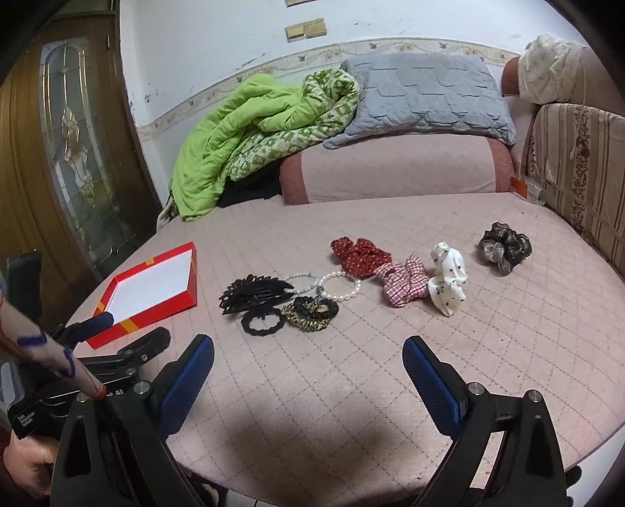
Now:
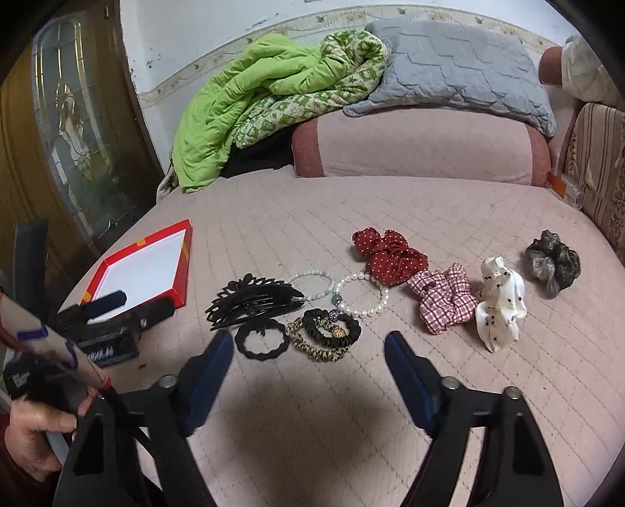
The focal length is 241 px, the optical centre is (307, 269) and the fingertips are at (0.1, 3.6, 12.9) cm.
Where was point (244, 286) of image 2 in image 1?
[247, 282]
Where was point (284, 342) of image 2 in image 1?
[280, 321]
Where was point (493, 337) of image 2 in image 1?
[446, 303]
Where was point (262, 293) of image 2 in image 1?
[262, 287]
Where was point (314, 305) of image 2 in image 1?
[302, 295]
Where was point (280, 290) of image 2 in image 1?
[276, 284]
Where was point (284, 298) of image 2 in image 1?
[279, 290]
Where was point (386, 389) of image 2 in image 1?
[360, 345]
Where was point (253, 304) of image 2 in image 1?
[254, 296]
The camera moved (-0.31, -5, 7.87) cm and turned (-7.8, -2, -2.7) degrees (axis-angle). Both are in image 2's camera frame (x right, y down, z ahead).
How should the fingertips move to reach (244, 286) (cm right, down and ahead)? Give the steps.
In image 1: (247, 282)
Lens distortion: small
Without the rotation = (247, 282) rotated by (7.8, 2, 2.7) degrees = (256, 247)
Disparity in y = 247 − 286 = -39 px
Pixels from centre = 247 − 269 = -22 px
Depth = (focal length × move down − pixels from centre × move ahead) ÷ disparity = (241 × (-5) − (-22) × 7.87) ÷ (-39) = (-1205 − (-173.14)) ÷ (-39) = -1031.86 ÷ (-39) = 26.5 cm
Right of the camera ≈ -7.2 cm
Down from the camera ≈ 1.9 cm
From the fingertips = (right, down, depth) − fingertips = (-7.2, 1.9, 26.5) − (0.1, 3.6, 12.9) = (-7.3, -1.7, 13.6) cm
If I closed now, would that point be between the fingertips? no
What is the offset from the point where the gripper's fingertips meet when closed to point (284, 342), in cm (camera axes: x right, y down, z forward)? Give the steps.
In image 1: (280, 321)
Lens distortion: small
Without the rotation = (280, 321) rotated by (7.8, 2, 2.7) degrees = (287, 286)
Disparity in y = 286 − 342 = -56 px
Pixels from centre = 286 − 269 = 17 px
Depth = (focal length × move down − pixels from centre × move ahead) ÷ disparity = (241 × (-5) − 17 × 7.87) ÷ (-56) = (-1205 − 133.79) ÷ (-56) = -1338.79 ÷ (-56) = 23.9 cm
Right of the camera ≈ -2.4 cm
Down from the camera ≈ 7.5 cm
From the fingertips = (right, down, depth) − fingertips = (-2.4, 7.5, 23.9) − (0.1, 3.6, 12.9) = (-2.5, 3.9, 11.0) cm
If I closed now, would that point be between the fingertips? no
